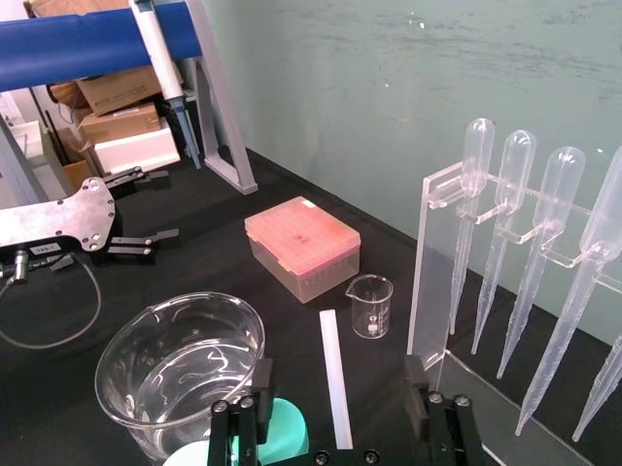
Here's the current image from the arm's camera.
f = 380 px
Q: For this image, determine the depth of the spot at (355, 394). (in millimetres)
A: From the viewpoint of this photo, the spot at (355, 394) is 316mm away.
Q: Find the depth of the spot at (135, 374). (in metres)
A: The estimated depth of the spot at (135, 374) from the camera is 0.239m.
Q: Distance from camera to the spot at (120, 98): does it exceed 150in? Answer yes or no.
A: No
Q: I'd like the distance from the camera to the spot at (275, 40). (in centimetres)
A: From where the picture was taken, the spot at (275, 40) is about 102.5cm away.
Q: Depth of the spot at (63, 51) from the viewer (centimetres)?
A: In this image, the depth of the spot at (63, 51) is roughly 45.0cm.
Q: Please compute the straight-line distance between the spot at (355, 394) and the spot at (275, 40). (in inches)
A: From the spot at (355, 394) to the spot at (275, 40) it is 38.7in.
